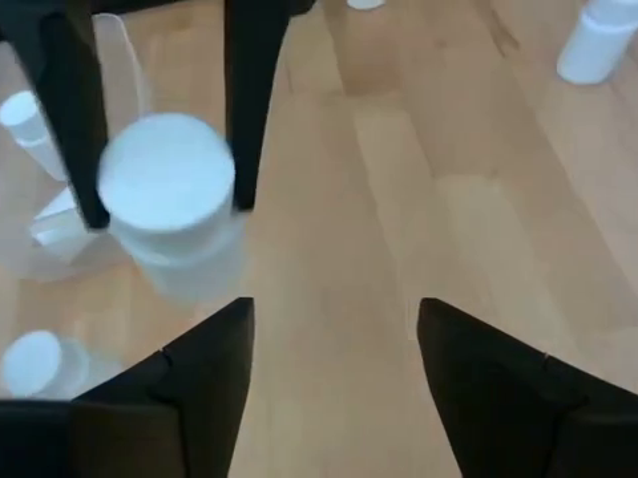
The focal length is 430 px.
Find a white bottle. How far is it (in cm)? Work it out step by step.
Pixel: (609, 24)
Edges: (577, 25), (625, 48)
Apparent size = sqrt((625 - 577)**2 + (48 - 25)**2) = 53 px
Physical size ~ 3.9 cm
Distance from the camera = focal length * physical size / apparent size = 430 * 3.9 / 53 = 31.6 cm
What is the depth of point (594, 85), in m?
0.346
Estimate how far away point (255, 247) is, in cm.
32.0
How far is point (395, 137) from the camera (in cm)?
35.1
